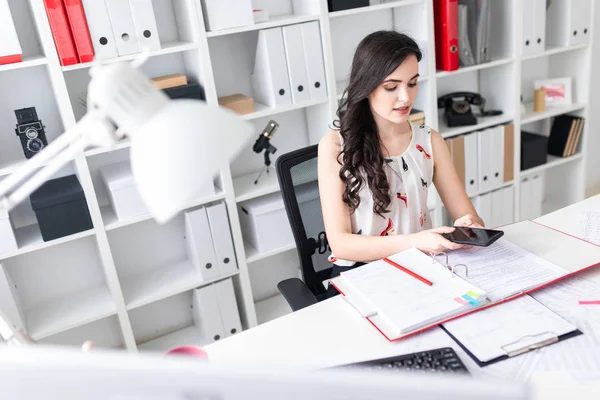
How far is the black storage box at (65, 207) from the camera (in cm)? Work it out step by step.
Endpoints: (51, 179), (67, 236)
Actual size ≈ 23.8 cm
Size in the image = sqrt((67 - 51)^2 + (236 - 179)^2) = 59 px
Focal length ≈ 540 px
Depth = focal length * actual size / size in the image = 540 * 23.8 / 59 = 217.8 cm
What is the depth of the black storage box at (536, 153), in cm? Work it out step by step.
Endpoints: (523, 130), (523, 170)
Actual size ≈ 24.0 cm
Size in the image = 170 - 130 = 40 px
Depth = focal length * actual size / size in the image = 540 * 24.0 / 40 = 324.0 cm
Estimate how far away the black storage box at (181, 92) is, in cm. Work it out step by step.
Endpoints: (163, 90), (204, 92)
Actual size ≈ 17.5 cm
Size in the image = sqrt((204 - 163)^2 + (92 - 90)^2) = 41 px
Depth = focal length * actual size / size in the image = 540 * 17.5 / 41 = 230.5 cm
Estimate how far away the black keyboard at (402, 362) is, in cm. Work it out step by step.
Endpoints: (346, 365), (468, 372)
Actual size ≈ 25.5 cm
Size in the image = sqrt((468 - 346)^2 + (372 - 365)^2) = 122 px
Depth = focal length * actual size / size in the image = 540 * 25.5 / 122 = 112.9 cm
